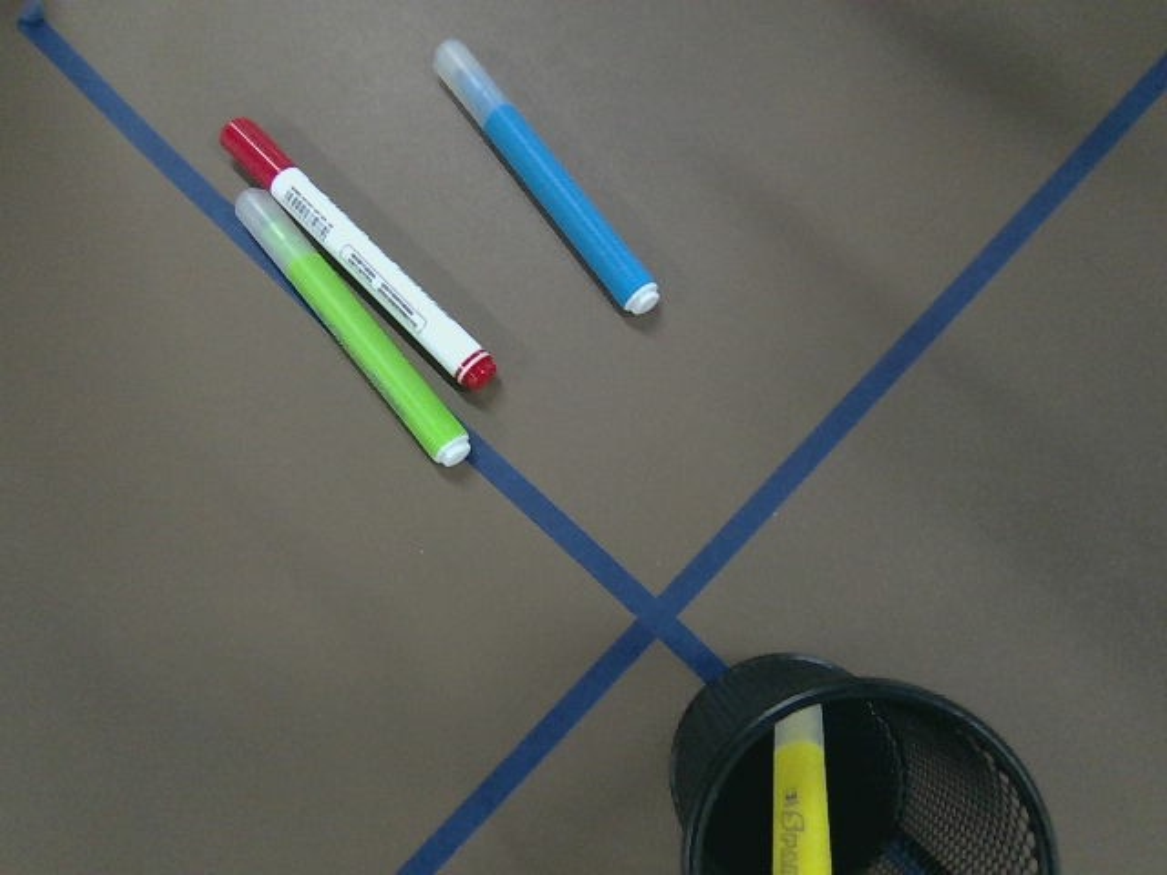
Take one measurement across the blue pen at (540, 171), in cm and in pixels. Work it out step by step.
Actual size ≈ 13.6 cm
Endpoints: (439, 45), (650, 309)
Size in pixels = √((650 - 439)² + (309 - 45)²) = 338 px
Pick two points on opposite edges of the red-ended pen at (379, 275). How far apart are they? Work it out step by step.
Actual size ≈ 14.7 cm
Endpoints: (226, 125), (487, 382)
Size in pixels = √((487 - 226)² + (382 - 125)²) = 366 px
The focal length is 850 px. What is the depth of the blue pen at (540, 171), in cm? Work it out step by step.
Distance = focal length × actual size / size in pixels = 850 × 13.6 / 338 = 34.2 cm
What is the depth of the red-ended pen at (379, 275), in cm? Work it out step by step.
Distance = focal length × actual size / size in pixels = 850 × 14.7 / 366 = 34.1 cm
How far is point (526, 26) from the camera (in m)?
0.348
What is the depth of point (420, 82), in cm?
34.5
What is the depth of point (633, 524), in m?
0.313
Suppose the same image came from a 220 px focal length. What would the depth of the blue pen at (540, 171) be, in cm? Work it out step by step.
Distance = focal length × actual size / size in pixels = 220 × 13.6 / 338 = 8.9 cm
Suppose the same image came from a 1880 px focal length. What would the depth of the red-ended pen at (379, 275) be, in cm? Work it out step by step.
Distance = focal length × actual size / size in pixels = 1880 × 14.7 / 366 = 75.5 cm
